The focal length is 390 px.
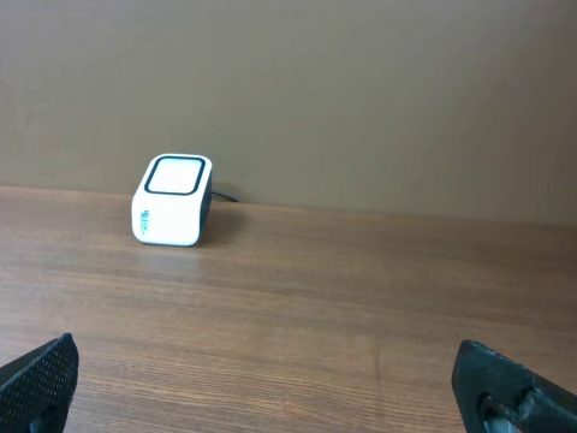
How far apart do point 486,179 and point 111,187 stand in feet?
1.950

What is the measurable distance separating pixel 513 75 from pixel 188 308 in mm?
511

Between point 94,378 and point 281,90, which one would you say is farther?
point 281,90

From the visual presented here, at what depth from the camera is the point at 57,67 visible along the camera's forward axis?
55.8 cm

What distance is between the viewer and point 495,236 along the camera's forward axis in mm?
585

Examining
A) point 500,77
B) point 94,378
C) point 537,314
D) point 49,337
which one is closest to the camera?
point 94,378

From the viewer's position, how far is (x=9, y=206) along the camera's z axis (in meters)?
0.576

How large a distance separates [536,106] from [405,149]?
0.178m

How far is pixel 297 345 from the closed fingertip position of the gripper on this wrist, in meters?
0.278

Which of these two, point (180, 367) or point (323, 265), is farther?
point (323, 265)

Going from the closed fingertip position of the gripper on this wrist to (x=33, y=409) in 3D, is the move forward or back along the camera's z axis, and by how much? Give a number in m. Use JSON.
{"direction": "back", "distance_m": 0.020}

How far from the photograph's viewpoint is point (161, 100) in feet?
1.875

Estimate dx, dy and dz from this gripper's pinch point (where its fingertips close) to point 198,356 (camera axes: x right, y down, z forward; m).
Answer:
(-0.073, 0.088, 0.243)

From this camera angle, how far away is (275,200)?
0.633 m

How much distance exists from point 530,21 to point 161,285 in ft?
1.823

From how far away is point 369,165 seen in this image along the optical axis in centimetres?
59.9

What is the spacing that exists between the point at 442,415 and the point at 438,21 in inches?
18.05

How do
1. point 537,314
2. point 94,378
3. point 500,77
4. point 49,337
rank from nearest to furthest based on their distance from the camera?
point 94,378 < point 49,337 < point 537,314 < point 500,77

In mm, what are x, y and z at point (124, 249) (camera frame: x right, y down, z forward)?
(-210, 42, 487)

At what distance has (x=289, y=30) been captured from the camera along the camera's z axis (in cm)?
52.2

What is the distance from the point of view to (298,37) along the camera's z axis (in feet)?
1.724

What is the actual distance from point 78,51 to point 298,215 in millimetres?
405

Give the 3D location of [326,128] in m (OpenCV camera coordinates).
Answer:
(0.055, -0.130, 0.577)

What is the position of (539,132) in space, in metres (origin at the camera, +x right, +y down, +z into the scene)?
(0.351, -0.117, 0.564)

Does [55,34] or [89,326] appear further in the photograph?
[55,34]

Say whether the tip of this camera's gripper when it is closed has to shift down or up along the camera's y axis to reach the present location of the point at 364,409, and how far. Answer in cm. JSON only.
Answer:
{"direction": "down", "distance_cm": 11.4}

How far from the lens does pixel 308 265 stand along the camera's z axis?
0.485 m
